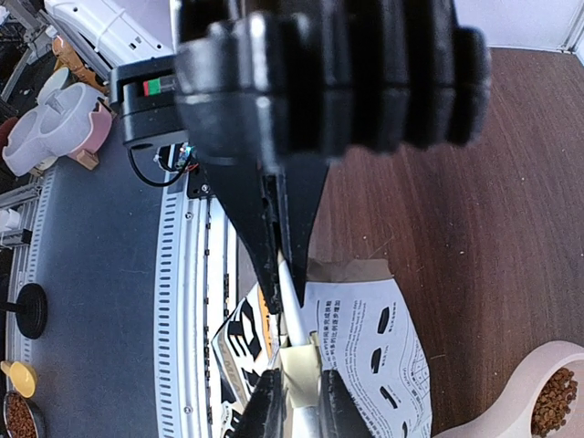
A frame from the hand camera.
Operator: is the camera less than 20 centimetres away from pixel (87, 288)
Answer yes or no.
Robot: no
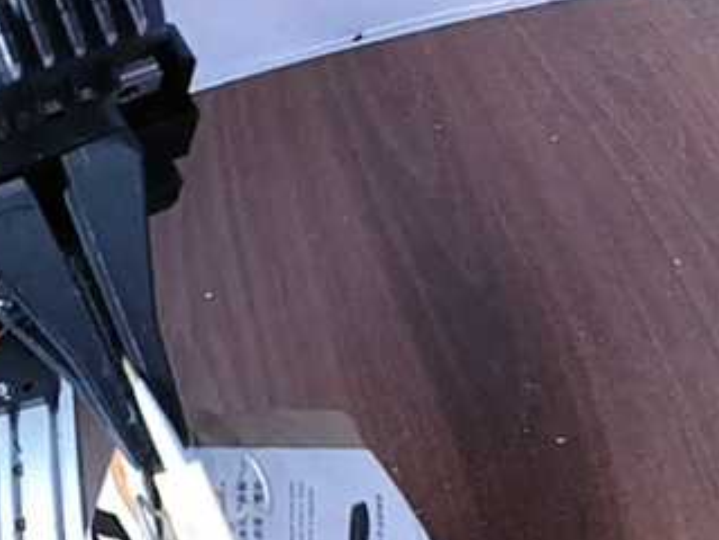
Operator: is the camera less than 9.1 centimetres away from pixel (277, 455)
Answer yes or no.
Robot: no
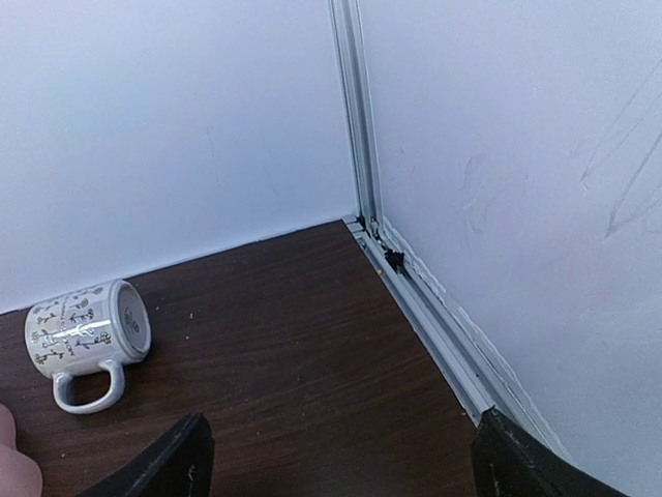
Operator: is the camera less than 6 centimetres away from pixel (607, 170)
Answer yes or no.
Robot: no
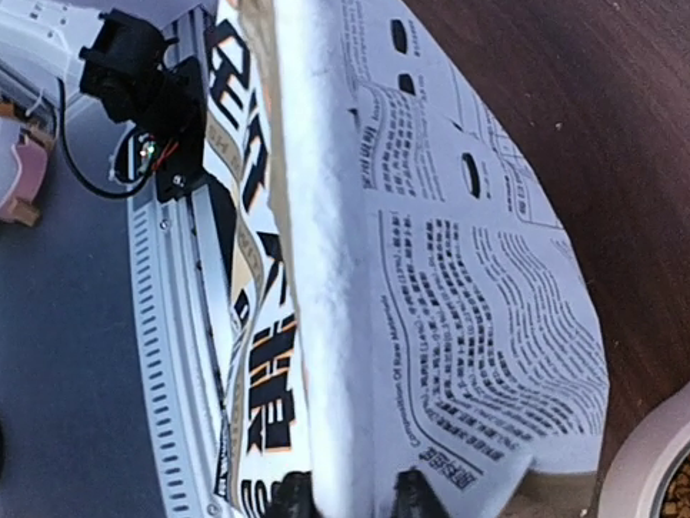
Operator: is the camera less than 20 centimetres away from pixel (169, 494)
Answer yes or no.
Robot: no
